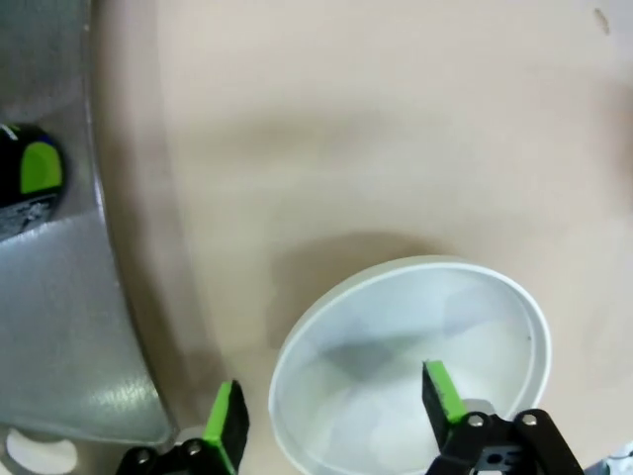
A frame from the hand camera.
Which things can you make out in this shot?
I can see a white bowl, black gripper fingers with green pads, a grey metallic object, a black and green item, and a beige surface.
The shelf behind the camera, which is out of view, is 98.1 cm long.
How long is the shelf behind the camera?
The shelf behind the camera is 98.1 cm long.
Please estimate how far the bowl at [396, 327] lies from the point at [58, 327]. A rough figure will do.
18 centimetres
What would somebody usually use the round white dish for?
It is normally used to hold or serve food.
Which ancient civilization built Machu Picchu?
The Inca
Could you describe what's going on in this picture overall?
A gripper with bright green pads on its black fingers reaches in from the bottom edge, with one finger over a pale, round dish. The dish rests on a light beige surface. On the left is a grey metallic object with a black and green item on it.
